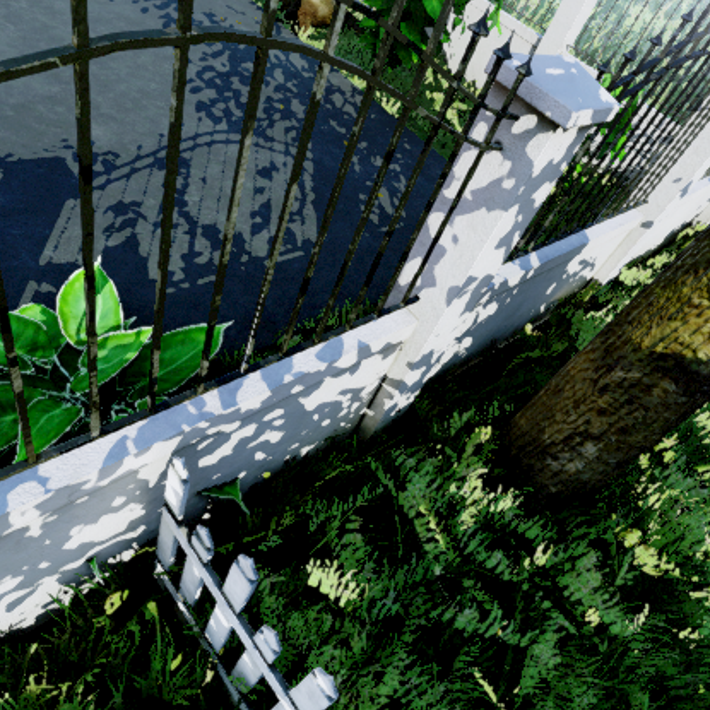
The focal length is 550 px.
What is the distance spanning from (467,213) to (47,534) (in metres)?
2.20

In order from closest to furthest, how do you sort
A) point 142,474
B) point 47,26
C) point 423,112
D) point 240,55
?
point 423,112
point 142,474
point 47,26
point 240,55

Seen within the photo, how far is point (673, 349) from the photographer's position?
2.74m

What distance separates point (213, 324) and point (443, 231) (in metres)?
1.34

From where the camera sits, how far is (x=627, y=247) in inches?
207

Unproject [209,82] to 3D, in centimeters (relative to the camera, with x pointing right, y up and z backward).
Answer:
(-177, 333, -665)

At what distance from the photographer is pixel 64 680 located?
257 centimetres

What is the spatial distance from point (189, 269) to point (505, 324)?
2.65m

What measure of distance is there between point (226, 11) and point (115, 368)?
773 cm

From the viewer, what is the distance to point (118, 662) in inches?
105

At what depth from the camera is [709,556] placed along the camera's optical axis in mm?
3711

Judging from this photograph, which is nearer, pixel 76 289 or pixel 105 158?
pixel 76 289

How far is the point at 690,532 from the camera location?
351cm

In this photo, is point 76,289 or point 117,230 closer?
point 76,289

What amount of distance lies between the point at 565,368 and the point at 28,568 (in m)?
2.91

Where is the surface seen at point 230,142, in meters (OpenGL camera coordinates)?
(-1.35, 2.31, -5.92)

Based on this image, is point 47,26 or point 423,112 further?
point 47,26

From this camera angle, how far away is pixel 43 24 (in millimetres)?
6309

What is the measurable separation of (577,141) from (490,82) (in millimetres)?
672

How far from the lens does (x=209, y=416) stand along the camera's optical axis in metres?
2.22

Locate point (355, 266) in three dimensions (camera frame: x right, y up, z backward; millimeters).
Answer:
(2, 857, -5196)

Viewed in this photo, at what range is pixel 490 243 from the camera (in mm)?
2565

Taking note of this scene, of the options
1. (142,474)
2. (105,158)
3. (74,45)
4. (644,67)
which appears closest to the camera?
(74,45)
